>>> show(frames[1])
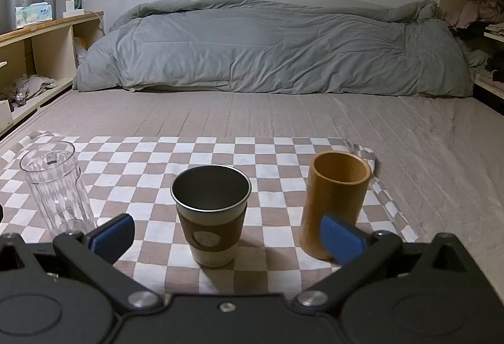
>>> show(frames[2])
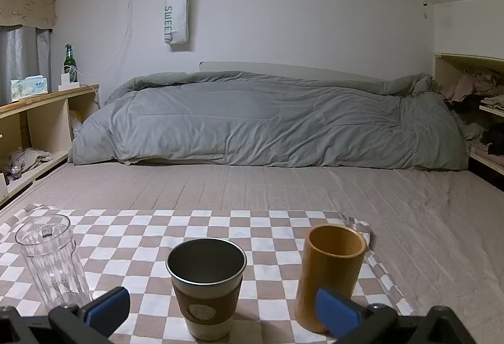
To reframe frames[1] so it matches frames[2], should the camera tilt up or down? up
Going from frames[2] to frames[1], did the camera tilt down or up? down
